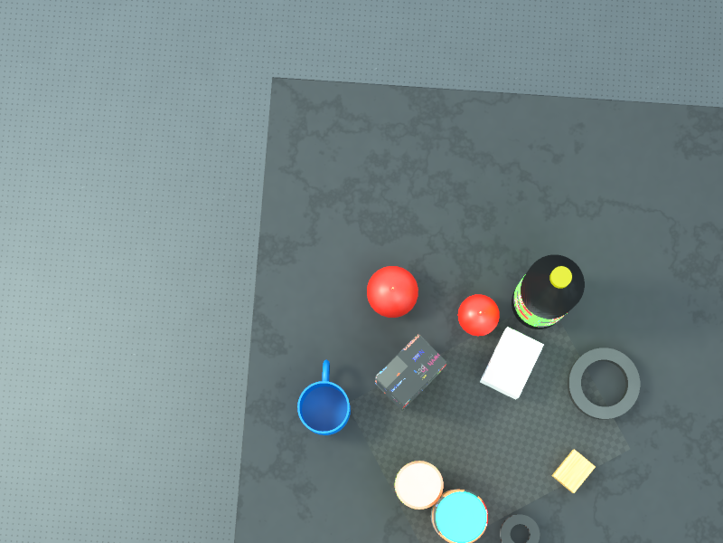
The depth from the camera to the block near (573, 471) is 2.40 metres.
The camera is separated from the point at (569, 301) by 2.21 metres.
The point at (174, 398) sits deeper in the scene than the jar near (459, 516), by 0.77 metres.
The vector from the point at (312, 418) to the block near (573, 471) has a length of 0.43 metres.
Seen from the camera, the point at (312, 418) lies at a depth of 2.44 metres.
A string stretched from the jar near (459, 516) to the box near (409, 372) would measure 0.23 metres.
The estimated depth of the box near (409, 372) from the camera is 2.29 metres.
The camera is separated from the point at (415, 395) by 2.31 metres.
